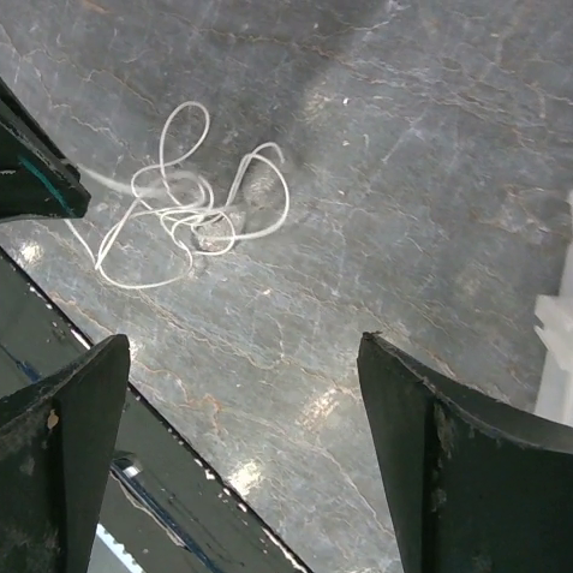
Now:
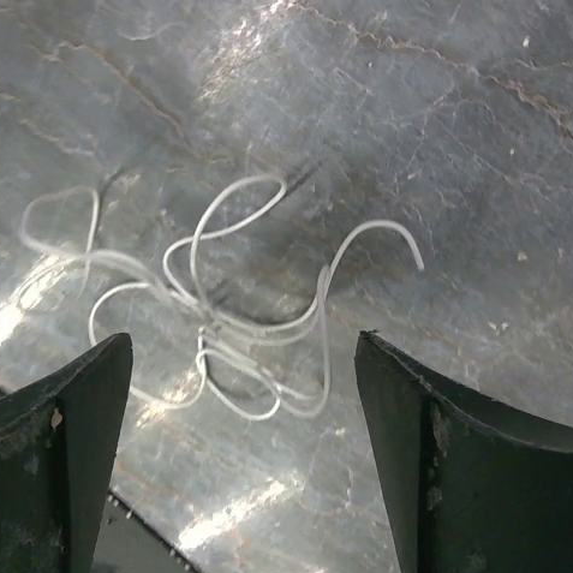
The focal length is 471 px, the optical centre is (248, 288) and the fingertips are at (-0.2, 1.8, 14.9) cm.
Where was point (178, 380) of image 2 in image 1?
[163, 271]
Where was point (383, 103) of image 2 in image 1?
[254, 70]
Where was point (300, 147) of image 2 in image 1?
[216, 102]
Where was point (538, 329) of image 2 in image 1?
[368, 189]
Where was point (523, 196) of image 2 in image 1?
[336, 107]
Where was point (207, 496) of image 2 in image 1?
[189, 369]
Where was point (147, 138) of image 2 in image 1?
[137, 114]
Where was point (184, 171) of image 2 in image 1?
[157, 129]
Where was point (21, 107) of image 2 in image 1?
[71, 110]
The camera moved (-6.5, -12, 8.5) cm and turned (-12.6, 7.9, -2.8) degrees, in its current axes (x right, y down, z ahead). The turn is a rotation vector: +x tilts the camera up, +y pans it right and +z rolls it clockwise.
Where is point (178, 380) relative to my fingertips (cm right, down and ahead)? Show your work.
In image 1: (163, 271)
Lens distortion: small
With the camera's turn undone = (163, 271) rotated by (12.6, -7.9, 2.8) degrees = (93, 156)
Disparity in y = 156 - 380 = -224 px
Pixels from centre = 156 - 288 = -132 px
Depth = (focal length · move down - pixels from centre · move ahead) / disparity = (471 · (-12) - (-132) · 8.5) / (-224) = (-5652 - (-1122)) / (-224) = -4530 / (-224) = 20.2 cm
Right of the camera = (x - centre x) · depth / focal length = (178 - 248) · 20.2 / 471 = -3.0 cm
Down from the camera = (y - centre y) · depth / focal length = (380 - 288) · 20.2 / 471 = 3.9 cm
From the fingertips = (right, down, depth) - fingertips = (-3.0, 3.9, 20.2) - (-0.2, 1.8, 14.9) = (-2.8, 2.1, 5.3) cm
Between the fingers? no
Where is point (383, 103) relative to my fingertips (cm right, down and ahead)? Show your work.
In image 1: (254, 70)
Lens distortion: small
With the camera's turn undone = (254, 70) rotated by (12.6, -7.9, 2.8) degrees = (200, -76)
Disparity in x = 200 - 383 = -183 px
Pixels from centre = 200 - 248 = -48 px
Depth = (focal length · move right - pixels from centre · move ahead) / disparity = (471 · (-6.5) - (-48) · 8.5) / (-183) = (-3061.5 - (-408)) / (-183) = -2653.5 / (-183) = 14.5 cm
Right of the camera = (x - centre x) · depth / focal length = (383 - 248) · 14.5 / 471 = 4.2 cm
Down from the camera = (y - centre y) · depth / focal length = (103 - 288) · 14.5 / 471 = -5.7 cm
From the fingertips = (right, down, depth) - fingertips = (4.2, -5.7, 14.5) - (-0.2, 1.8, 14.9) = (4.4, -7.5, -0.4) cm
Between the fingers? no
